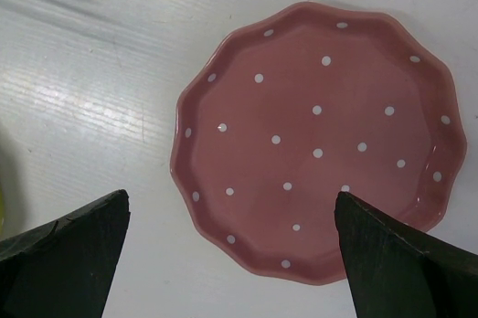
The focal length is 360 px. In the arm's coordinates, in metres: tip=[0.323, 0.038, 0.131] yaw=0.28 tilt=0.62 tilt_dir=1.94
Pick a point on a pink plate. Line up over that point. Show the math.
Pink plate: pixel (320, 100)
Spot straight below the gripper: (248, 140)
Error right in the image ≈ 0.049 m
Error up in the image ≈ 0.027 m
Image right, in the arm's axes = (cos(yaw), sin(yaw)) = (cos(0.28), sin(0.28)) = (0.961, 0.276)
Image up, in the arm's axes = (-sin(yaw), cos(yaw)) = (-0.276, 0.961)
Move = error right × image right + error up × image up = 0.049 × (0.961, 0.276) + 0.027 × (-0.276, 0.961) = (0.040, 0.039) m
Goal = tip + move = (0.323, 0.038) + (0.040, 0.039) = (0.363, 0.077) m
Length of the move = √(0.040² + 0.039²) = 0.056 m
Lined up before the move (within 0.02 m)? 0.056 ≥ 0.02, so no
